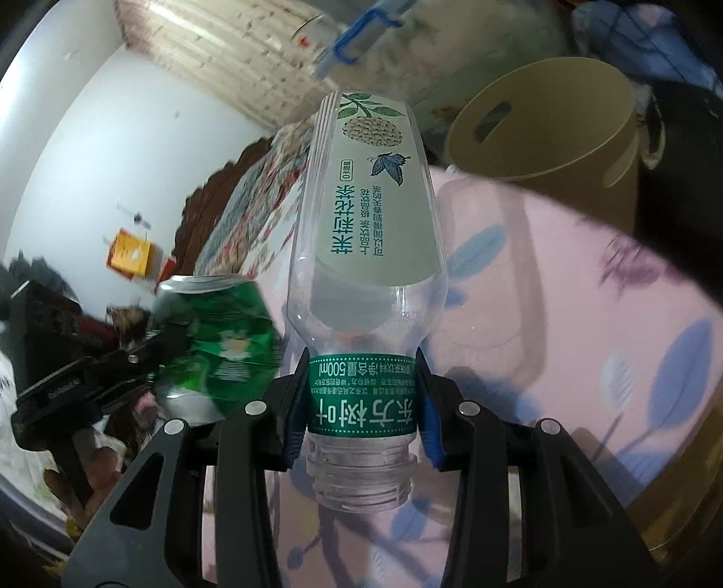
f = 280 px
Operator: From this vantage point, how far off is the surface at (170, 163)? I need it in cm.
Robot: Looks like 187.9 cm.
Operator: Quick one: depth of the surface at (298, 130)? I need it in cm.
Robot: Somewhere near 140.5 cm.
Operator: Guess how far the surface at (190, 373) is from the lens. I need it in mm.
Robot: Around 134 mm.
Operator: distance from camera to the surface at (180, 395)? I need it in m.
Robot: Somewhere near 0.128 m.
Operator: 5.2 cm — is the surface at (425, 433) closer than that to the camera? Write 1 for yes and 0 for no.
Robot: 0
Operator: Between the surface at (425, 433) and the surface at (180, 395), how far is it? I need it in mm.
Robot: Approximately 135 mm.
